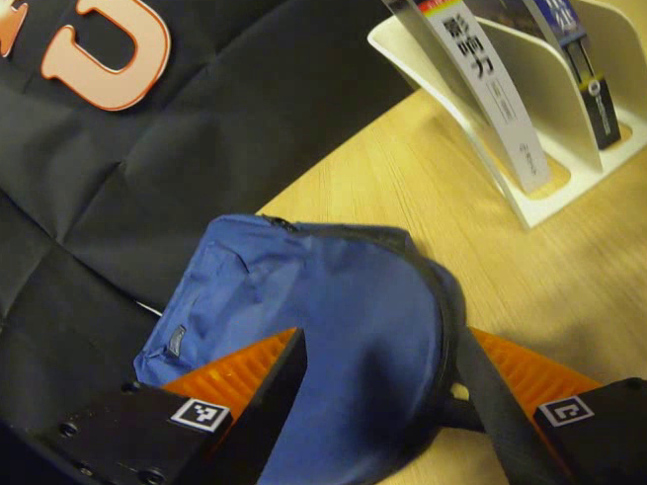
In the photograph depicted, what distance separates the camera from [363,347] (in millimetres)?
215

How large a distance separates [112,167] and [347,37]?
2.020 ft

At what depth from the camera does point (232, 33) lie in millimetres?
424

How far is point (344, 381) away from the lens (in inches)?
8.17

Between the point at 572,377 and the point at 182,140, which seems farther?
the point at 182,140

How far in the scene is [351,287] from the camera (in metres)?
0.26

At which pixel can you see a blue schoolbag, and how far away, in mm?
(318, 332), 251 mm

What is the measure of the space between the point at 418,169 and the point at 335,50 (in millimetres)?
300

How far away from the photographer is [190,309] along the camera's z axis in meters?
0.40

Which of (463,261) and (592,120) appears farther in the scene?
(463,261)

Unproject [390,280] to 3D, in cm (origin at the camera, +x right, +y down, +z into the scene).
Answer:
(5.0, 3.3, 23.2)

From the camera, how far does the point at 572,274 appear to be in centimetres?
19.6

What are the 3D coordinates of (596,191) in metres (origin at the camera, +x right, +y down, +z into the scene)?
(0.244, -0.046, 0.204)

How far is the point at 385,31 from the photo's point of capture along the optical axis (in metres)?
0.29

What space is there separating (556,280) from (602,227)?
67mm

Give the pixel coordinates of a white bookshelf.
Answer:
[626,60]

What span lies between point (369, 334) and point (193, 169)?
61.1 centimetres

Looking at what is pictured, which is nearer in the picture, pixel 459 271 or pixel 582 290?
pixel 582 290

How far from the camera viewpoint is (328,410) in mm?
200
